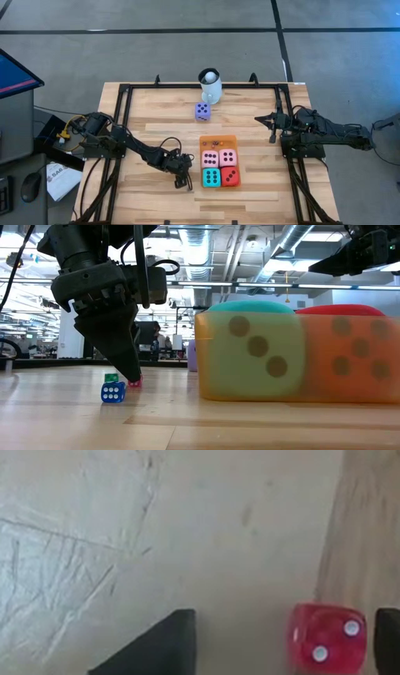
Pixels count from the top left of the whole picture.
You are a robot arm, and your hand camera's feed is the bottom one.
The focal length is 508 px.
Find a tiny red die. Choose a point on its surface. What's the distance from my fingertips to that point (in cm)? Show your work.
Where the fingertips would meet: at (292, 626), depth ≈ 11.0 cm
Tiny red die: at (325, 639), depth ≈ 10.2 cm
Forward = object depth − fingertip depth = 10.2 − 11.0 = -0.8 cm
Right of the fingertips ≈ 0.6 cm
Down from the fingertips ≈ 0.1 cm
Total distance = √(forward² + right² + down²) = √((-0.8)² + 0.6² + 0.1²) = 1.0 cm
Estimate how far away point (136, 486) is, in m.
0.113
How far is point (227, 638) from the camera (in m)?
0.112
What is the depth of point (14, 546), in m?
0.108
